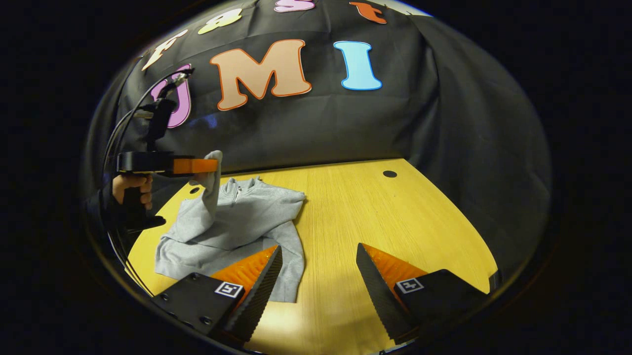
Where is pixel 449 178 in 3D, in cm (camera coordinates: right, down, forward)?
(70.4, -1.8, 62.6)

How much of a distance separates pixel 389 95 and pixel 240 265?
2.416ft

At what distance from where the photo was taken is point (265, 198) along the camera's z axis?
47.3 centimetres

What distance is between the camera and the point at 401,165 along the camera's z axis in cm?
62.9

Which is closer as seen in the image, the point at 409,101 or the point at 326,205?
the point at 326,205

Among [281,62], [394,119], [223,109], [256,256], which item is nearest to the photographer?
[256,256]

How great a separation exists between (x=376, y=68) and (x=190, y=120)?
0.84 metres

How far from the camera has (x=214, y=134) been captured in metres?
0.55

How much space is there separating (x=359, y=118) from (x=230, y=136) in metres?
0.54

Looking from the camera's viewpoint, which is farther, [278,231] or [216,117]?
[216,117]

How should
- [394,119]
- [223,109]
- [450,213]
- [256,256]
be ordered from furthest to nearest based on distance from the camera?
[394,119] > [223,109] > [450,213] > [256,256]

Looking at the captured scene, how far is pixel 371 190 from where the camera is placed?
0.50 metres

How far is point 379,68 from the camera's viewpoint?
1.516ft

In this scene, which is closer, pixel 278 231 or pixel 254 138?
pixel 278 231

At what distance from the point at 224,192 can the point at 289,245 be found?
37.3 centimetres

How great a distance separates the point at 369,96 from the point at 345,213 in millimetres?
514

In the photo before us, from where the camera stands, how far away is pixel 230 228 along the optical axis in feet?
1.16

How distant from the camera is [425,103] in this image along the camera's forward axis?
1.739 feet

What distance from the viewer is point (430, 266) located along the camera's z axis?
0.22m

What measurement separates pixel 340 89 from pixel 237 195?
0.60m

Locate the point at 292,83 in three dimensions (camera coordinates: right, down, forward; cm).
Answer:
(-9.1, -41.3, 48.3)

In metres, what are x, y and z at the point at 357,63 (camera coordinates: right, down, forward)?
(0.166, -0.537, 0.454)

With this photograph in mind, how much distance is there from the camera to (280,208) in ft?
1.29
